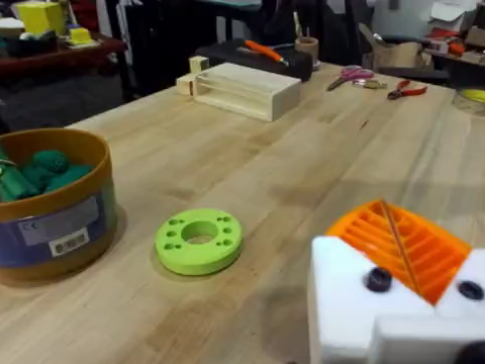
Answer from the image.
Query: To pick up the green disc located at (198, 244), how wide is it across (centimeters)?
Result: Roughly 8.5 centimeters.
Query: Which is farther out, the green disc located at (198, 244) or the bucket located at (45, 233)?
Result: The green disc.
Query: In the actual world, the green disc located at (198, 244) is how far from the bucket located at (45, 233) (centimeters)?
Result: Roughly 13.7 centimeters.
